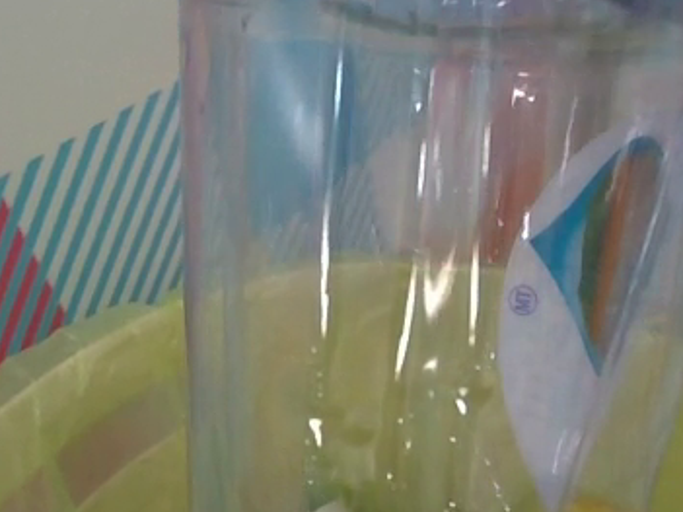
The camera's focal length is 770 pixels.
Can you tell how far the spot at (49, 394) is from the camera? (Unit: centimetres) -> About 23.2 centimetres from the camera.
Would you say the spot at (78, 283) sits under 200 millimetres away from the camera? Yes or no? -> No.
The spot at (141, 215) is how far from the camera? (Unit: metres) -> Roughly 0.302 metres from the viewpoint.
